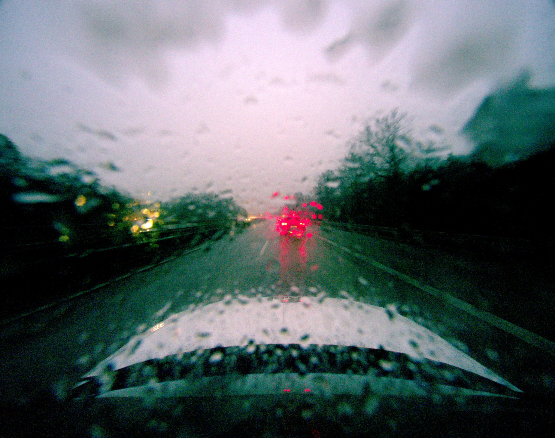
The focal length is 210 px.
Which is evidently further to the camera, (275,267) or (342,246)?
(342,246)

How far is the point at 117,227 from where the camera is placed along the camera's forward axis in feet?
25.8

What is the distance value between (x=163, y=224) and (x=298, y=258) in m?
8.07

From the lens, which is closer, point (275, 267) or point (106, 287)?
point (106, 287)

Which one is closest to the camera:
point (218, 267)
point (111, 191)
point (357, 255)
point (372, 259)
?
point (218, 267)

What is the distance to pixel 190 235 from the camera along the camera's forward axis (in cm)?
1575

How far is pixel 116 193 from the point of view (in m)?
48.9

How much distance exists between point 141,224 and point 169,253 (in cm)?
174

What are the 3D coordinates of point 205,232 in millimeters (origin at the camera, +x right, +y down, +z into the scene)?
(-6646, 1263, 18182)

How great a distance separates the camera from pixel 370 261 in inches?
275

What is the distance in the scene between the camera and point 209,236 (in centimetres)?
1581

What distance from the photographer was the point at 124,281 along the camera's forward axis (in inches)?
213

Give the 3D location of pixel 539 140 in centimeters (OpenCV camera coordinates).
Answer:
(1056, -311, 849)

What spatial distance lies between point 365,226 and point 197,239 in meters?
21.8

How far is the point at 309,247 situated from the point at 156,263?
8.90 m

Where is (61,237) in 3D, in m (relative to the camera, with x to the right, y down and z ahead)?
(-6.54, 0.57, 6.18)

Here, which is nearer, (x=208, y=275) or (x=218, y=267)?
(x=208, y=275)

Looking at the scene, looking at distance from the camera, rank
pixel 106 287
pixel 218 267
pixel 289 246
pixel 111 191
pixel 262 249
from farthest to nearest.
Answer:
pixel 111 191, pixel 289 246, pixel 262 249, pixel 218 267, pixel 106 287

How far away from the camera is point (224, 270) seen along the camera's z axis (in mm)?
6046

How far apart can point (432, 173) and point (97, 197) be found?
4884 cm

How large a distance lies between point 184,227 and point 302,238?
26.6 feet

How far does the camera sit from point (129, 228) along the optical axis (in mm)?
8872

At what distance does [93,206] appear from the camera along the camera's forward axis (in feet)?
118
